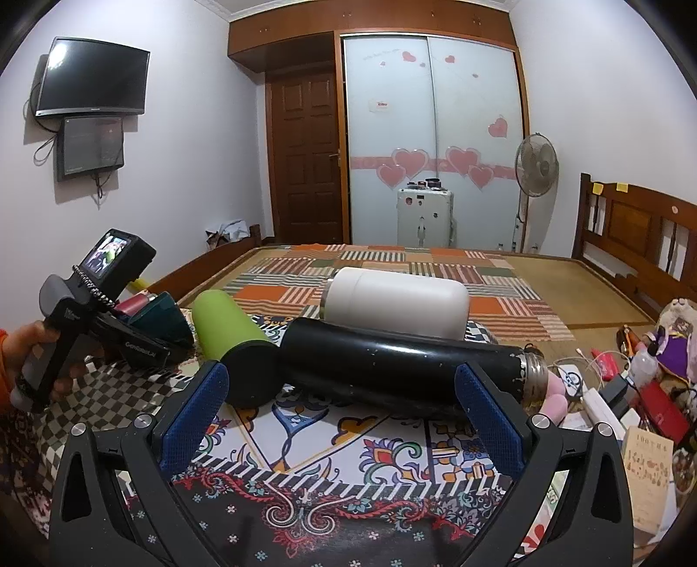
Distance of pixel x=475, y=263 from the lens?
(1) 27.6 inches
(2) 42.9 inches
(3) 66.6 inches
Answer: (2)
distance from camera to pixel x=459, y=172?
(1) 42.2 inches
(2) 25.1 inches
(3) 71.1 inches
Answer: (3)
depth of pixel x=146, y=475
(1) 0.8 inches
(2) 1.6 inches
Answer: (2)
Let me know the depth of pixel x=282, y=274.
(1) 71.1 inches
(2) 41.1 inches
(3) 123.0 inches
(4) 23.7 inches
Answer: (2)
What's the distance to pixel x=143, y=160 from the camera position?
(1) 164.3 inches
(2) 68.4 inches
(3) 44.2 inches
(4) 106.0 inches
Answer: (3)
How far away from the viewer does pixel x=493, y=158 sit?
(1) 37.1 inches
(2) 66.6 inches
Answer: (2)
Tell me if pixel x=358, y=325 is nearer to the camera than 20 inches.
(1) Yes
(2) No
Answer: (1)
